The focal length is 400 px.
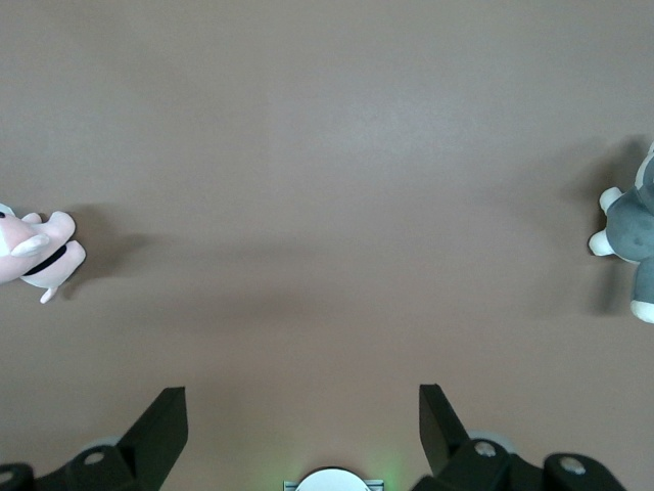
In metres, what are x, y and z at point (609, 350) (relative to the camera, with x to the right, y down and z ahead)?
(0.488, 0.180, 0.683)

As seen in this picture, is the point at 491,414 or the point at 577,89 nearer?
the point at 577,89

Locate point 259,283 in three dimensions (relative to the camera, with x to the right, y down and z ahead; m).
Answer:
(-0.118, 0.061, 0.663)

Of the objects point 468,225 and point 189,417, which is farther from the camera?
point 189,417

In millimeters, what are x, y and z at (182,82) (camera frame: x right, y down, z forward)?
(-228, -255, 608)

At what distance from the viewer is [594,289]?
2.181 ft

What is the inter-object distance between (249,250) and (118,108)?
0.30m

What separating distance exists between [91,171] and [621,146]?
849 millimetres

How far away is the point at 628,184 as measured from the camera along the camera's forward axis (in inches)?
24.96

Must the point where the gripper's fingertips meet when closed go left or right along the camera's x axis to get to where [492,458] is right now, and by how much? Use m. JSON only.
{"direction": "right", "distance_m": 0.052}

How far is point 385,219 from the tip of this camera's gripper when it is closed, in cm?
50.2

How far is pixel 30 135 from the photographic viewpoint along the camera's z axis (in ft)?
2.04

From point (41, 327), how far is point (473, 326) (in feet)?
2.44

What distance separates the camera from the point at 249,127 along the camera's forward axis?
620 millimetres

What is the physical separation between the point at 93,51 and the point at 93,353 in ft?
1.62

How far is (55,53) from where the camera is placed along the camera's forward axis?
60.1 cm

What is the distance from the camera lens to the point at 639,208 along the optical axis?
56.2 cm

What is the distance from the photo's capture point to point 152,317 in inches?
26.49

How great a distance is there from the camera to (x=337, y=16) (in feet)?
1.94

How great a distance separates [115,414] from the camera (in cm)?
70.4

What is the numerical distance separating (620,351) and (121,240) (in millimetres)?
875

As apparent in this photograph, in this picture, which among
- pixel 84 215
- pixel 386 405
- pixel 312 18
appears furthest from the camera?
pixel 386 405

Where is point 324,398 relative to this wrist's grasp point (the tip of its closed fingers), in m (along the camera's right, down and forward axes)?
(0.002, 0.208, 0.535)

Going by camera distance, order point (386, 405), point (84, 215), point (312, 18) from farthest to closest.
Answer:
point (386, 405) > point (84, 215) > point (312, 18)

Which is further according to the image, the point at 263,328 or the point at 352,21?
the point at 263,328

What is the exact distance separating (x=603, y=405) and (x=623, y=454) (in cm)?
10.8

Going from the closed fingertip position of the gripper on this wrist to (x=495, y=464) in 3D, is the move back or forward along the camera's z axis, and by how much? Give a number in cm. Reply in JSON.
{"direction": "back", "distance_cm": 6.6}
